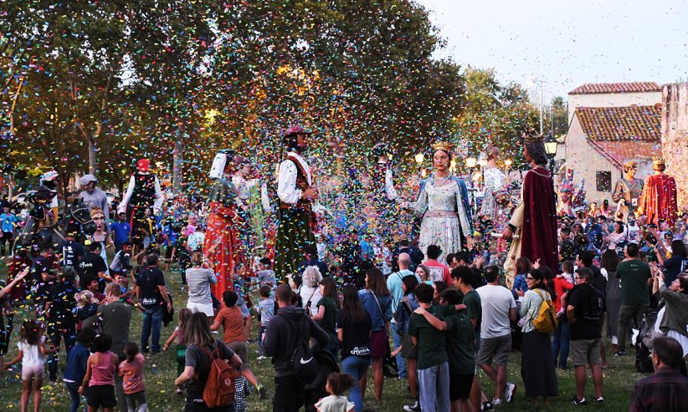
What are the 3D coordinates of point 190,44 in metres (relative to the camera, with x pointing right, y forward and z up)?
(-4.98, 29.96, 5.24)

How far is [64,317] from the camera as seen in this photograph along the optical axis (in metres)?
12.5

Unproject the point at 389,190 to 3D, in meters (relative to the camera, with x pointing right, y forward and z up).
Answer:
(0.88, 17.84, 0.31)

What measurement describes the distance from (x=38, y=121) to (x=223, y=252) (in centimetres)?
1460

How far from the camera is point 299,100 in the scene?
3069 centimetres

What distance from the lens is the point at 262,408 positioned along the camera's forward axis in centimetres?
1113

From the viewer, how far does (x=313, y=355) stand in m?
9.46

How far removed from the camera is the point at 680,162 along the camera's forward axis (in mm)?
38738

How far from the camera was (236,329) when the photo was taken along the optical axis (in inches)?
448

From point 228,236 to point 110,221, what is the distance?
9835 millimetres

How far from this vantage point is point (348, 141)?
27.5m

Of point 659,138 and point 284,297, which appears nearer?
point 284,297

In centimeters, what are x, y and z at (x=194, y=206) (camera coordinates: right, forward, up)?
(-342, 2114, -2)

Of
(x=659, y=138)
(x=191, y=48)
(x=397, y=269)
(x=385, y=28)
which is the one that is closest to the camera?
(x=397, y=269)

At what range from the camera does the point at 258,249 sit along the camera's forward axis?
51.9ft

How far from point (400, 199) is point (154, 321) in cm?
633

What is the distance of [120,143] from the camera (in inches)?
1276

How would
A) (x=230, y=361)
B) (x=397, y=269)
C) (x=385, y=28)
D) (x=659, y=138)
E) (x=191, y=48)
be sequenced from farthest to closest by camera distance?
(x=659, y=138) > (x=385, y=28) > (x=191, y=48) > (x=397, y=269) > (x=230, y=361)

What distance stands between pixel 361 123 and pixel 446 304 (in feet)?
78.5

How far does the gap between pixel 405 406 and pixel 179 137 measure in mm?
14981

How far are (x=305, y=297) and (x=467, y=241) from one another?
11.5 feet

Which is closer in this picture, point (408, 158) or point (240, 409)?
point (240, 409)

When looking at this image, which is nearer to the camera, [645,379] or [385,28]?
[645,379]
